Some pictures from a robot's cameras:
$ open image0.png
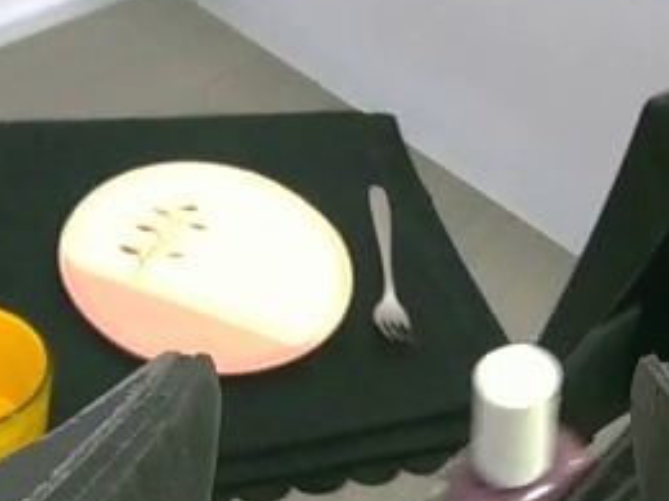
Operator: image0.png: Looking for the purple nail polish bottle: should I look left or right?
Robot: Right
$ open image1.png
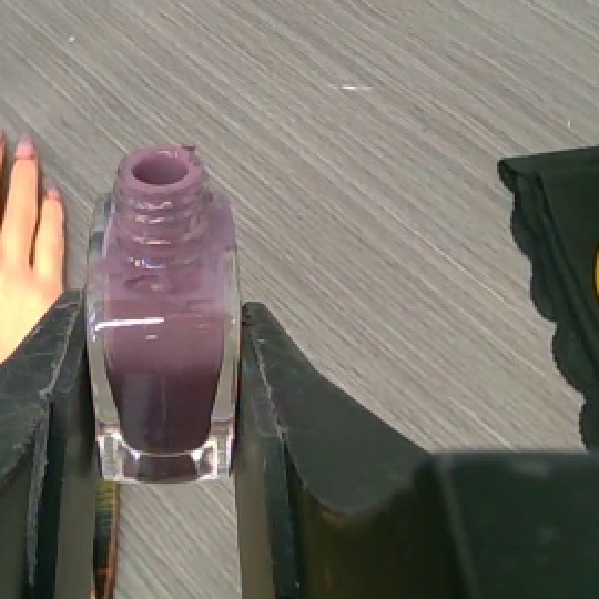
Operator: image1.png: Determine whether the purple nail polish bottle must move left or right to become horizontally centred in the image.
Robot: Right
